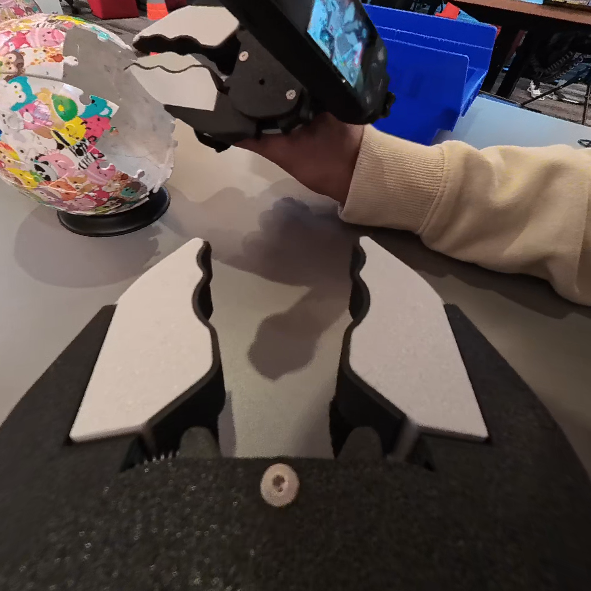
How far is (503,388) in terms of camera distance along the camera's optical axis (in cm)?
7.2

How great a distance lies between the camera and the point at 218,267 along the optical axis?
23.8 cm

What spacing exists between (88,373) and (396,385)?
6.8cm

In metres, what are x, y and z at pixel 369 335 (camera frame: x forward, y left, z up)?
(0.082, -0.018, -0.009)

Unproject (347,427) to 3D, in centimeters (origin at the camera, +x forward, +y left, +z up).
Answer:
(17.8, -2.7, -6.8)

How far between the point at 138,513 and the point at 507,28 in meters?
1.897

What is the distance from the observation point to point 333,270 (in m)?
0.248

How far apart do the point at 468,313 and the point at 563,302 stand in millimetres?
82

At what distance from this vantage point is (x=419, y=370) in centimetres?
7.5

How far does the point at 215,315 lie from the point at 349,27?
0.572ft

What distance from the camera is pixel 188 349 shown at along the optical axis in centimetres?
7.7

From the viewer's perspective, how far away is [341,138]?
0.217m

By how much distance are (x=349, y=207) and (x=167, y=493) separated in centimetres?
22.8

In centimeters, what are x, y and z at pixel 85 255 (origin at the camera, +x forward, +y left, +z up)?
(23.3, 15.9, 3.1)

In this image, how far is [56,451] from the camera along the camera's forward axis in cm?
5.9

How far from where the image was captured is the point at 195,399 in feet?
0.226

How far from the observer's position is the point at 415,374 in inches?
2.91
